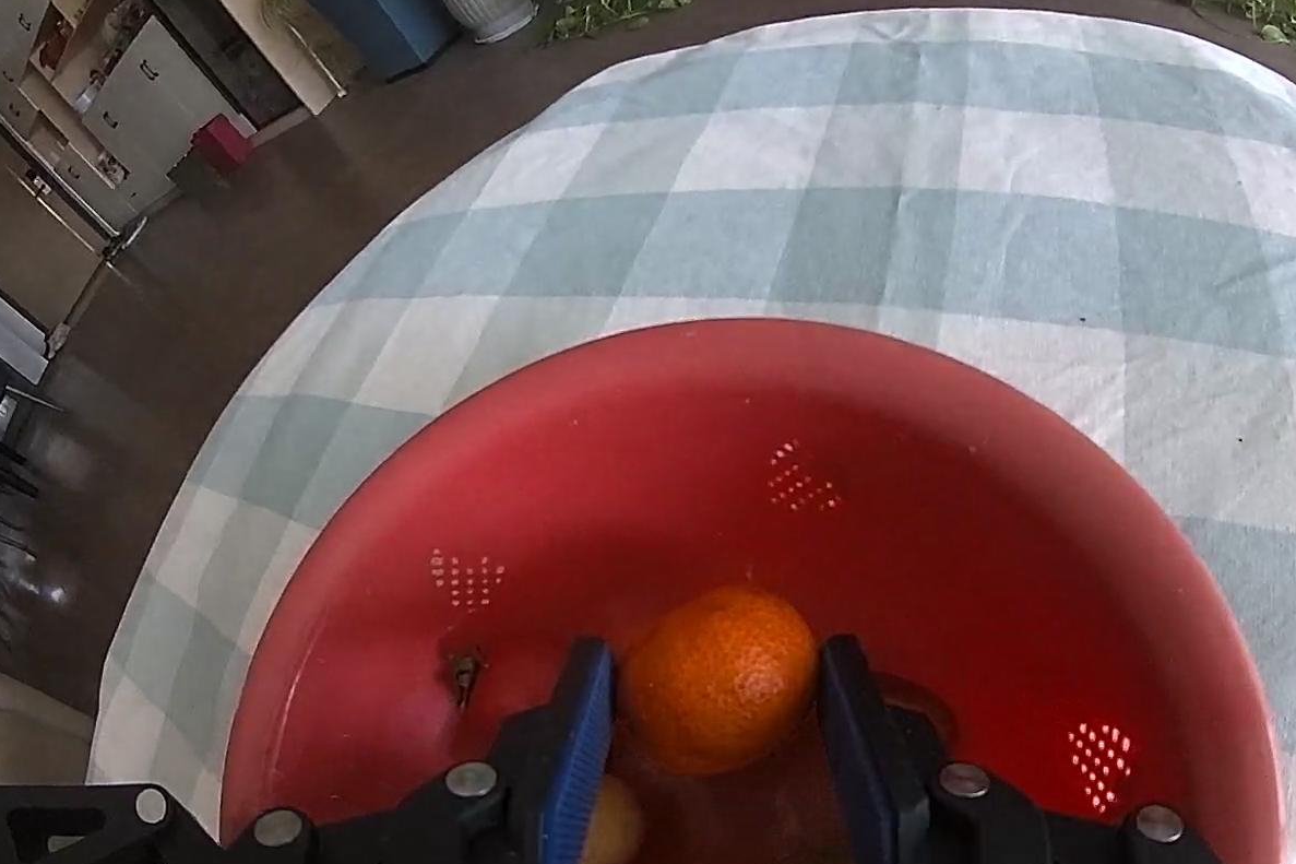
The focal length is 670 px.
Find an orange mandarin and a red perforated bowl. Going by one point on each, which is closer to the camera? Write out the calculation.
Orange mandarin: at (722, 689), depth ≈ 11.1 cm
Red perforated bowl: at (1201, 601), depth ≈ 7.5 cm
Depths: 7.5 < 11.1
Closer to the camera: red perforated bowl
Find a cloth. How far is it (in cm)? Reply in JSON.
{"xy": [1038, 187], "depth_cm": 18.6}
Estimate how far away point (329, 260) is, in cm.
138.3
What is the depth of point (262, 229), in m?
1.705
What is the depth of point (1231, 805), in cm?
6.2
